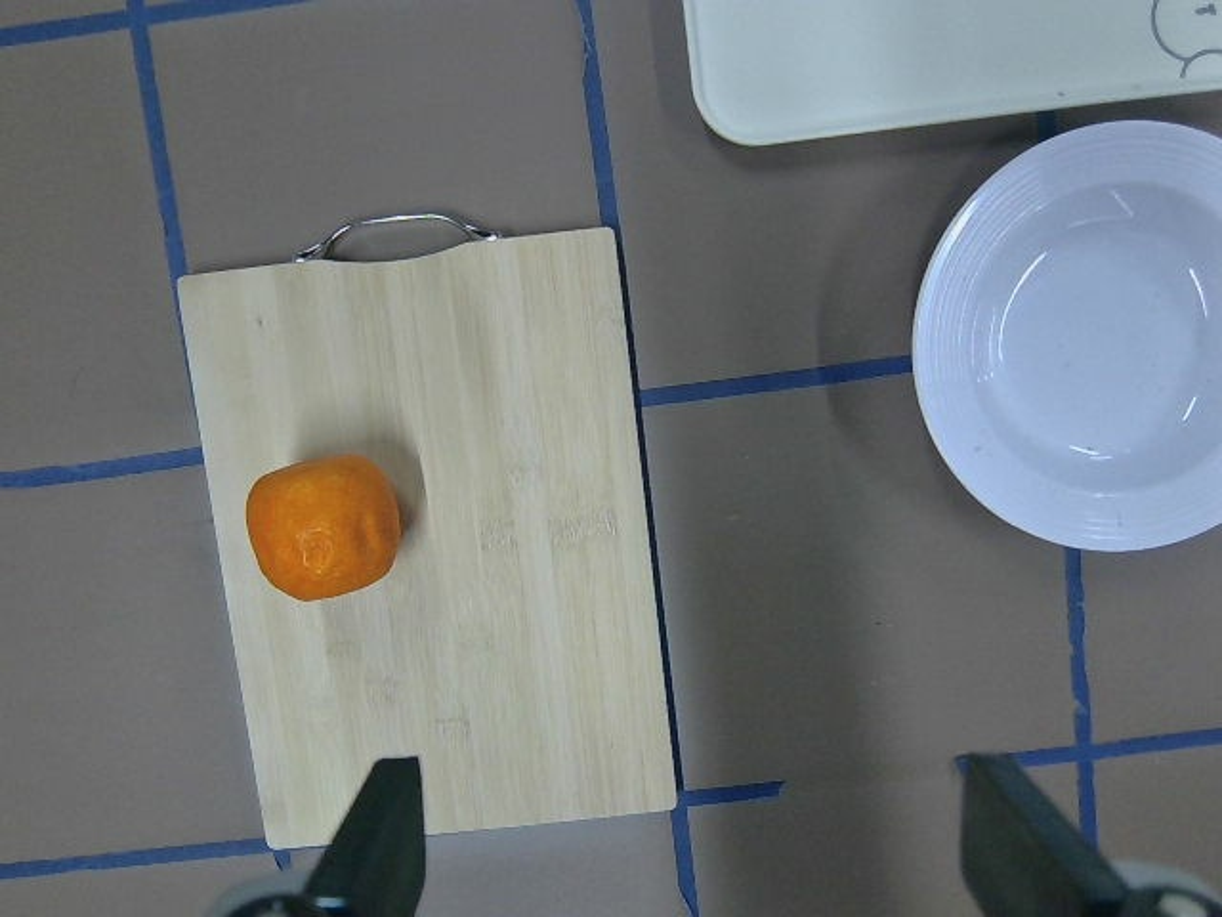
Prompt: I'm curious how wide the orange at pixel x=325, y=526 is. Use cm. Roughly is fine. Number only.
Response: 7

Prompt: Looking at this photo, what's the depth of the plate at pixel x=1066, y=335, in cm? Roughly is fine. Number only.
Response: 48

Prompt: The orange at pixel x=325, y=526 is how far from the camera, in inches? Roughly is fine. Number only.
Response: 17

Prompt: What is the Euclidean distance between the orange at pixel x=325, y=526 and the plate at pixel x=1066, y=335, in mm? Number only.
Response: 406

